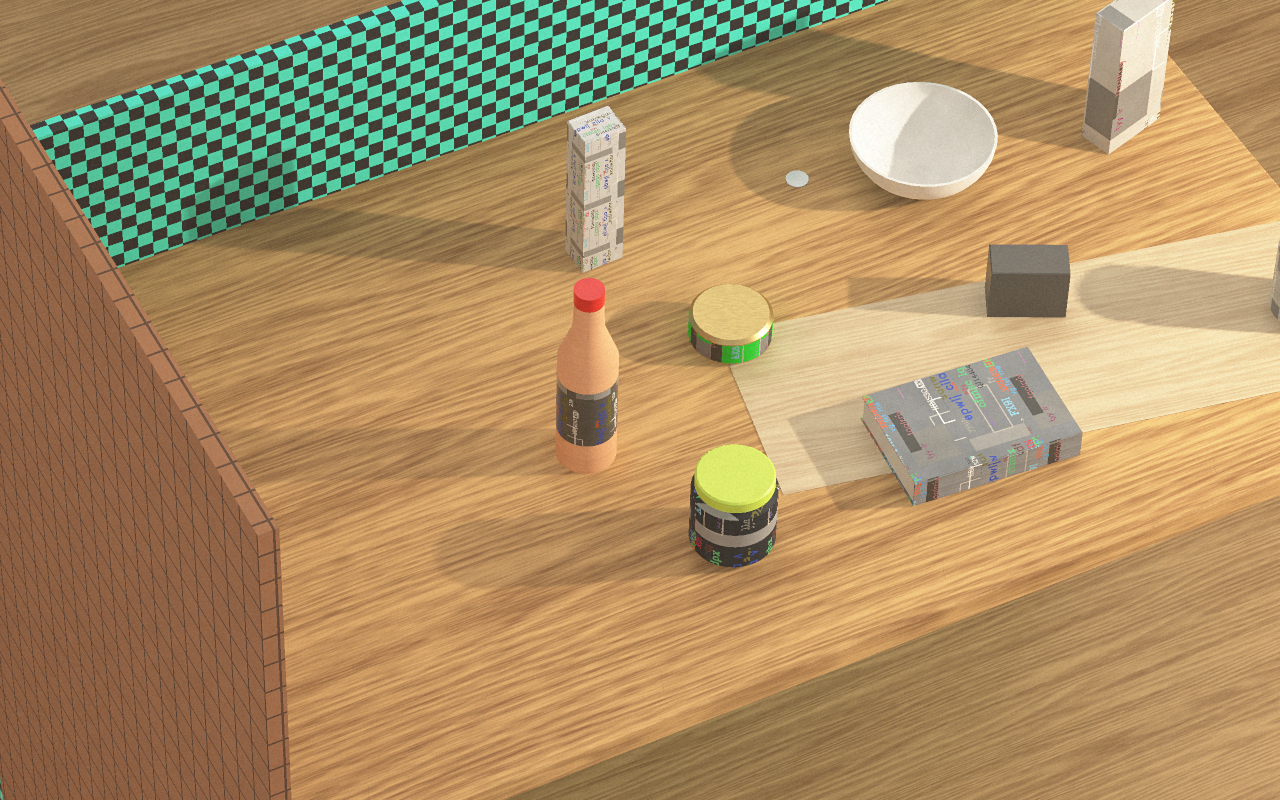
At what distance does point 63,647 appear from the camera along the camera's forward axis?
5225 millimetres

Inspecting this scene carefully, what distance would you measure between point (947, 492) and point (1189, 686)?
1.152m

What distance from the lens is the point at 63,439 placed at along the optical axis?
16.138 feet

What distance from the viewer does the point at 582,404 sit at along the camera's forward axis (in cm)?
501.4

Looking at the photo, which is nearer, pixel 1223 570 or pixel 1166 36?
pixel 1166 36

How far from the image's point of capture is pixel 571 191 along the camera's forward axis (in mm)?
5216

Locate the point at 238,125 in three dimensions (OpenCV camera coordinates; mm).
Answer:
(-403, -275, 5204)

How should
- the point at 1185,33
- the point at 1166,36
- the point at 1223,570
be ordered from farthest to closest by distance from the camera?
the point at 1185,33
the point at 1223,570
the point at 1166,36

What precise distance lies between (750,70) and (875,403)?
0.519m

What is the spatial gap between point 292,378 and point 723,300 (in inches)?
17.25

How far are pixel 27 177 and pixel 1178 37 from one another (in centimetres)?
255.2

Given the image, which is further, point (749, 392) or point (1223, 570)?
point (1223, 570)

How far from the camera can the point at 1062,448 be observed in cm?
509.9

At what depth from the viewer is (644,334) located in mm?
5216

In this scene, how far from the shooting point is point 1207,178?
211.95 inches

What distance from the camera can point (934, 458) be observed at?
506.7 centimetres

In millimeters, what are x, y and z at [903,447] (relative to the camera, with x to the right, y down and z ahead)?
(258, 46, 5075)
